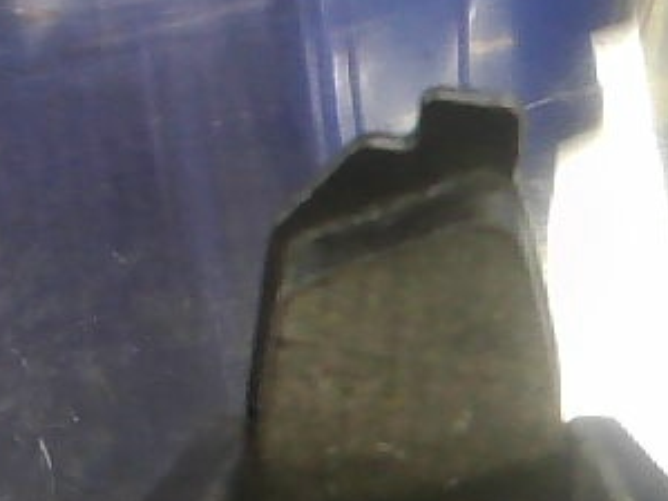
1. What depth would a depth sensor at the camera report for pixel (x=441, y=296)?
11.1cm
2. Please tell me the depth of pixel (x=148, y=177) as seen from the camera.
43.9cm
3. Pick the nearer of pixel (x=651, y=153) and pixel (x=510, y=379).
pixel (x=510, y=379)
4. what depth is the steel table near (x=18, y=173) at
43.5cm
